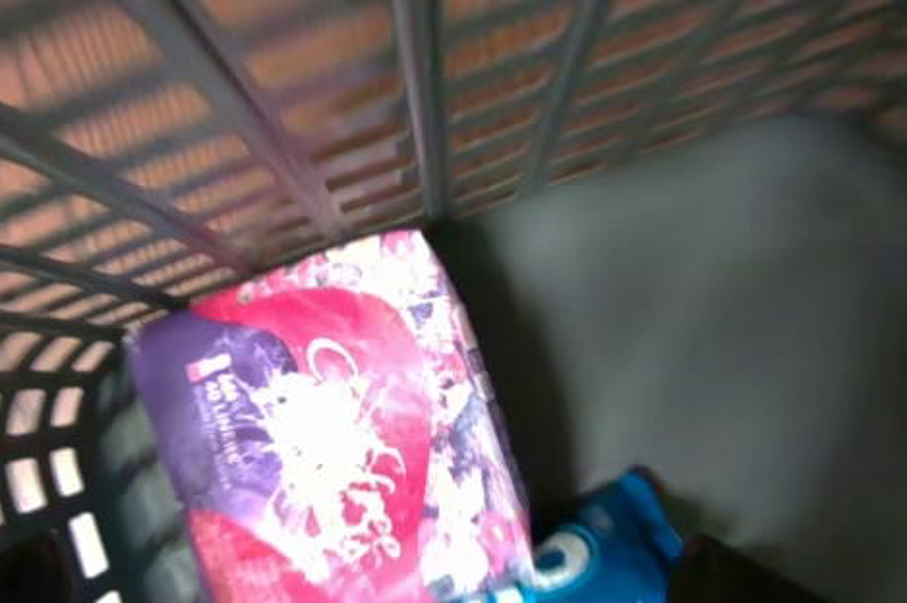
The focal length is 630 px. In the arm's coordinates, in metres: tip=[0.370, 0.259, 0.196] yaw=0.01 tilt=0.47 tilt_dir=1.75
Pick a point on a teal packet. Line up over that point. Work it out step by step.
Teal packet: at (594, 588)
Going straight down, the gripper lands at: (392, 450)
Gap right in the picture ≈ 0.072 m
Gap up in the picture ≈ -0.050 m
Picture right, in the arm's axes = (cos(yaw), sin(yaw)) = (cos(0.01), sin(0.01)) = (1.000, 0.010)
Picture up, in the arm's axes = (-sin(yaw), cos(yaw)) = (-0.010, 1.000)
Move = gap right × picture right + gap up × picture up = 0.072 × (1.000, 0.010) + (-0.050) × (-0.010, 1.000) = (0.072, -0.049) m
Target = tip + move = (0.370, 0.259) + (0.072, -0.049) = (0.442, 0.210) m
Length of the move = √(0.072² + (-0.049)²) = 0.087 m
Lined up before moving (within 0.02 m)? 0.087 ≥ 0.02, so no
